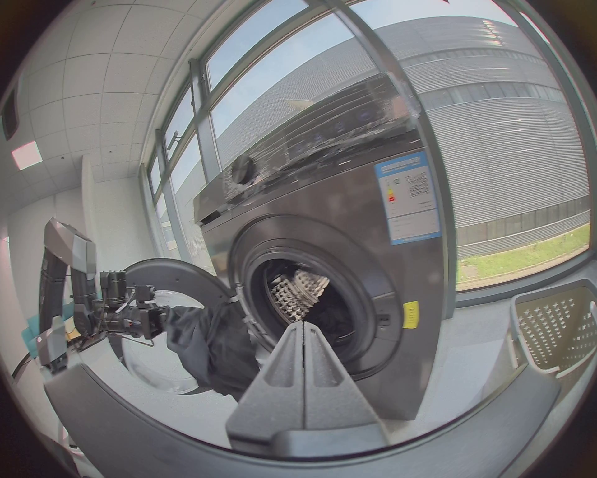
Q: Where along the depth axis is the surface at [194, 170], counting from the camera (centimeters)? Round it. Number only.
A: 168
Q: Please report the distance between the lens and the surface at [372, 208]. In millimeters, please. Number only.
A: 205
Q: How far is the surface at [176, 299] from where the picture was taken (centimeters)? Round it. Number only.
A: 36
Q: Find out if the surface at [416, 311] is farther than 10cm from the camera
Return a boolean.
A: True
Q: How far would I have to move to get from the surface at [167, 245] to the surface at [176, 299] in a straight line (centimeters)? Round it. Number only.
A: 354
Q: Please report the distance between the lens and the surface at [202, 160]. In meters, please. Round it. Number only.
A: 1.24
